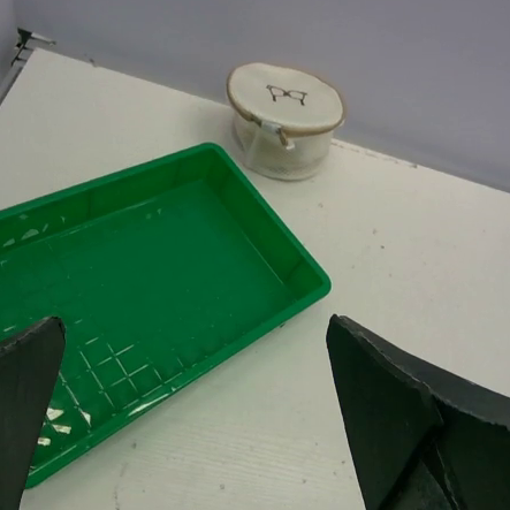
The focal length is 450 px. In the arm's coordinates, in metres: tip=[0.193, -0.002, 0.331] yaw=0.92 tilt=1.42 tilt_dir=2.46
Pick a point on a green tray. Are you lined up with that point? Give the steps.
Green tray: at (164, 261)
Where the gripper would land, going straight down: (123, 460)
Error right in the image ≈ 0.022 m
Error up in the image ≈ 0.218 m
Image right, in the arm's axes = (cos(yaw), sin(yaw)) = (cos(0.92), sin(0.92)) = (0.606, 0.796)
Image up, in the arm's axes = (-sin(yaw), cos(yaw)) = (-0.796, 0.606)
Move = error right * image right + error up * image up = 0.022 * (0.606, 0.796) + 0.218 * (-0.796, 0.606) = (-0.160, 0.150) m
Goal = tip + move = (0.193, -0.002) + (-0.160, 0.150) = (0.033, 0.148) m
Length of the move = sqrt((-0.160)^2 + 0.150^2) = 0.219 m
Lined up (within 0.02 m)? 0.219 >= 0.02, so no
